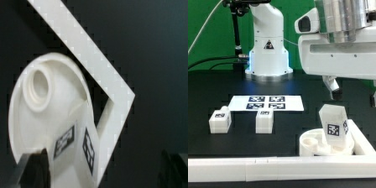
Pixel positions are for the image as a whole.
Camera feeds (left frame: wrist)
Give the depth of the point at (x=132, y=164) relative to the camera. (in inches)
8.4 inches
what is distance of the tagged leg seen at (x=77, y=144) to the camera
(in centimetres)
10.6 centimetres
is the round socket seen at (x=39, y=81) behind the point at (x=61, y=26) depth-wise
yes
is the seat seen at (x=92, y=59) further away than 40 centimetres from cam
no
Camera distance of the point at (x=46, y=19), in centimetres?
14.8 centimetres
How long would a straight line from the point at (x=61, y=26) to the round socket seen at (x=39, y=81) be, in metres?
0.054 metres
